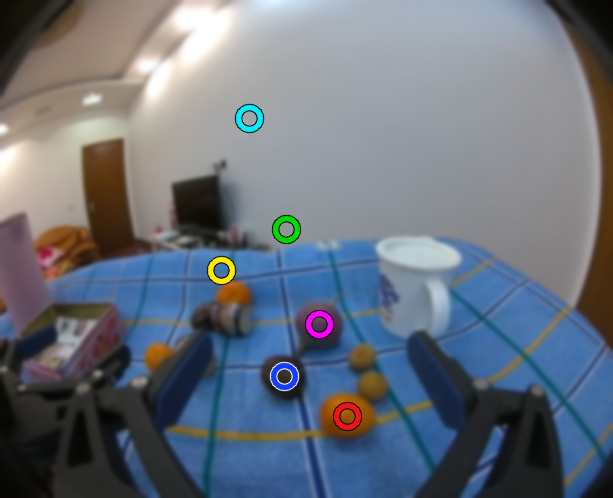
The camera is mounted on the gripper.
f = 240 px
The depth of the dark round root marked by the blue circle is 0.18m.
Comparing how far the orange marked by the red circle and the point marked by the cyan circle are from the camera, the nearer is the orange marked by the red circle.
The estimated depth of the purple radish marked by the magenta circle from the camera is 0.22m.
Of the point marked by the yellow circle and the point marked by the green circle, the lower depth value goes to the point marked by the yellow circle.
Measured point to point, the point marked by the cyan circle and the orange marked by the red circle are 1.74m apart.
